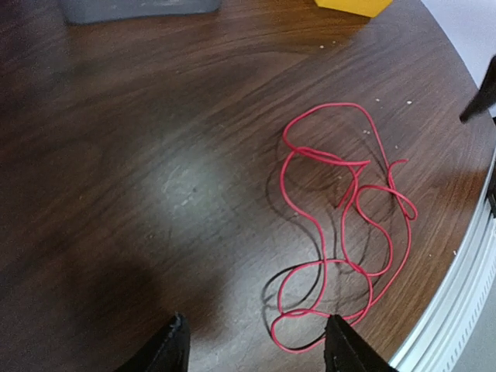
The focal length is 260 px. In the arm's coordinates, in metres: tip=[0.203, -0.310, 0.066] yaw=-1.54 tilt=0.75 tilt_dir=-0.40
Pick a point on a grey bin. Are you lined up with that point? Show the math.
Grey bin: at (80, 12)
Going straight down, the gripper lands at: (223, 304)
Error right in the picture ≈ -0.121 m
Error up in the picture ≈ 0.181 m
Picture right, in the arm's axes = (cos(yaw), sin(yaw)) = (cos(-1.54), sin(-1.54)) = (0.031, -1.000)
Picture up, in the arm's axes = (-sin(yaw), cos(yaw)) = (1.000, 0.031)
Move = error right × picture right + error up × picture up = -0.121 × (0.031, -1.000) + 0.181 × (1.000, 0.031) = (0.177, 0.127) m
Goal = tip + move = (0.203, -0.310) + (0.177, 0.127) = (0.380, -0.183) m
Length of the move = √(0.177² + 0.127²) = 0.218 m
Lined up (within 0.02 m)? 0.218 ≥ 0.02, so no
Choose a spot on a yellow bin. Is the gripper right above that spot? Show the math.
Yellow bin: at (366, 11)
Going straight down, the gripper lands at: (223, 304)
Error right in the picture ≈ 0.155 m
Error up in the picture ≈ 0.307 m
Picture right, in the arm's axes = (cos(yaw), sin(yaw)) = (cos(-1.54), sin(-1.54)) = (0.031, -1.000)
Picture up, in the arm's axes = (-sin(yaw), cos(yaw)) = (1.000, 0.031)
Move = error right × picture right + error up × picture up = 0.155 × (0.031, -1.000) + 0.307 × (1.000, 0.031) = (0.312, -0.145) m
Goal = tip + move = (0.203, -0.310) + (0.312, -0.145) = (0.515, -0.455) m
Length of the move = √(0.312² + (-0.145)²) = 0.344 m
Lined up (within 0.02 m)? 0.344 ≥ 0.02, so no
